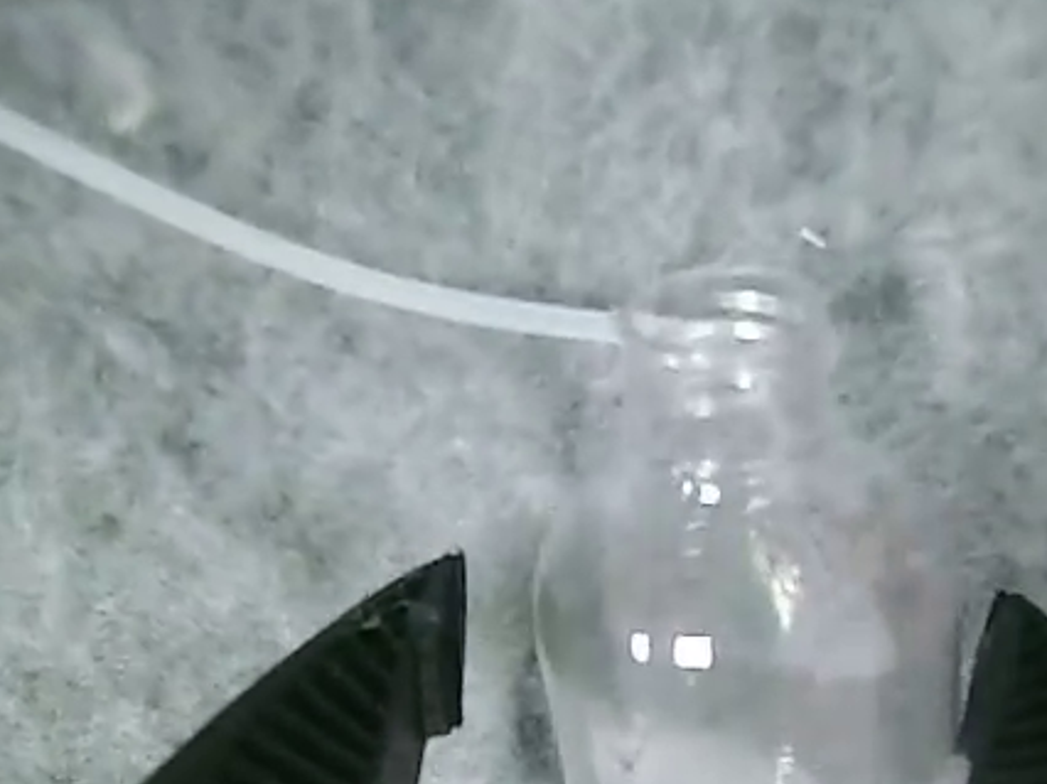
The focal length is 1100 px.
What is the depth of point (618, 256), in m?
0.118
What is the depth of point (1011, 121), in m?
0.109
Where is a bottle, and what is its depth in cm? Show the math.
Position in the image: (748, 618)
Endpoints: (539, 638), (957, 638)
Apparent size = 957 - 539 = 418 px
Actual size ≈ 4.8 cm
Distance = focal length × actual size / apparent size = 1100 × 4.8 / 418 = 12.6 cm
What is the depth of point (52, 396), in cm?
13.1
